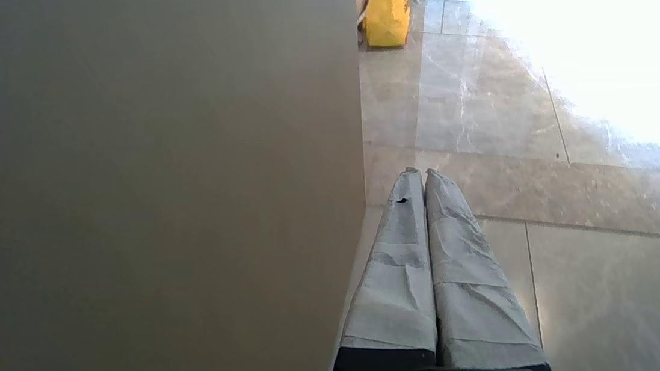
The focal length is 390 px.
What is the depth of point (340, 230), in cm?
74.2
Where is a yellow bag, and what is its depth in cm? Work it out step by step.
Position in the image: (386, 20)
Edges: (365, 13), (410, 13)
Size in the image = 410 - 365 = 45 px
True size: about 18.7 cm
Distance = focal length * true size / size in the image = 390 * 18.7 / 45 = 162.1 cm
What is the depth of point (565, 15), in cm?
190.1
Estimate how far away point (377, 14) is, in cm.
153.6
